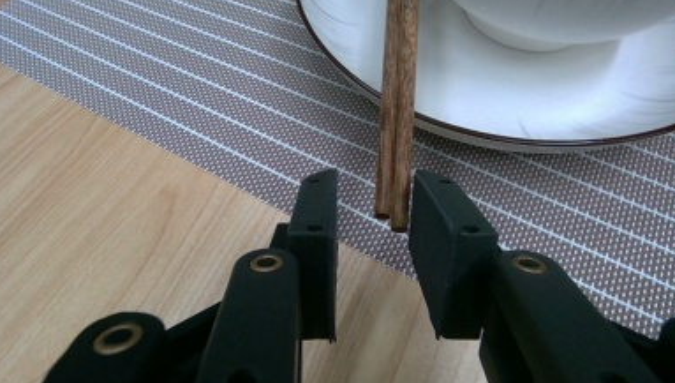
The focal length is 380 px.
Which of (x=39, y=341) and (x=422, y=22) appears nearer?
(x=39, y=341)

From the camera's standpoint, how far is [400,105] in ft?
0.34

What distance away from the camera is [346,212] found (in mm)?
142

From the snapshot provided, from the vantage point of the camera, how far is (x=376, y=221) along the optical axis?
0.460 feet

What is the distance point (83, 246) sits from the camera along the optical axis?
14.3cm

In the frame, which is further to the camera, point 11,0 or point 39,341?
point 11,0

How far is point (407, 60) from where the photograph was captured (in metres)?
0.11

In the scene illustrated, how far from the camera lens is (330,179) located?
0.325 feet

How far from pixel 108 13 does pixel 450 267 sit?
0.22 m

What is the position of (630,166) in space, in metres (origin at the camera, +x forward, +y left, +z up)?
(0.144, -0.112, 0.009)

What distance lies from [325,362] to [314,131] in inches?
3.49

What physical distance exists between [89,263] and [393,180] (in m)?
0.12

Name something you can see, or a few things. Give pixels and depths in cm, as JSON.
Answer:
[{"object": "plate", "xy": [582, 112], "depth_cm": 14.6}]

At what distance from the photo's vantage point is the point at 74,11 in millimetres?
207

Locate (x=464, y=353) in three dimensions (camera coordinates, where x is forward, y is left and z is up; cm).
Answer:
(11.8, -4.0, -5.0)

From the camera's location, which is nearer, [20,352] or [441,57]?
[20,352]

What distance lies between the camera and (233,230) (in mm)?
142

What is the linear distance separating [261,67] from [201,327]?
13.9cm
